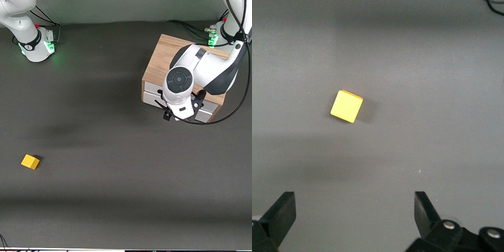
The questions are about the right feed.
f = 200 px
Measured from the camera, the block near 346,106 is 398 mm away.
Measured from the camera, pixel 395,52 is 430 mm away.
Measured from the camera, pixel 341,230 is 501 mm away.
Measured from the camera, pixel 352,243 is 510 mm away.
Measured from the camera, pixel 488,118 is 469 mm away.
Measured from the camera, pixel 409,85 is 445 mm away.
